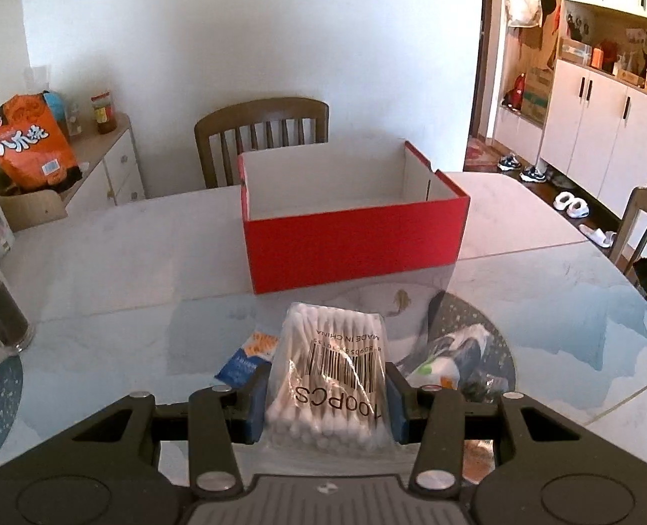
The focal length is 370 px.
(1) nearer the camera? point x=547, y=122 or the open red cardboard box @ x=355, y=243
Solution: the open red cardboard box @ x=355, y=243
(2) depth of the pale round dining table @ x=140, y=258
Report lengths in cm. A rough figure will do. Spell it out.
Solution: fifty-three centimetres
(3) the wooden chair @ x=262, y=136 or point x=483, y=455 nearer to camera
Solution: point x=483, y=455
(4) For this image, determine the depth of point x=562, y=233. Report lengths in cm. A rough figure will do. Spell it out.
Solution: fifty-eight centimetres
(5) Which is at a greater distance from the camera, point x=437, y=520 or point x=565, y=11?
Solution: point x=565, y=11
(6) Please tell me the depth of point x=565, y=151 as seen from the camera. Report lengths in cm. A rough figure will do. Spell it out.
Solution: two hundred sixteen centimetres
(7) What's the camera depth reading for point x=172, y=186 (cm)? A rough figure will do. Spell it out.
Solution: one hundred thirty-one centimetres
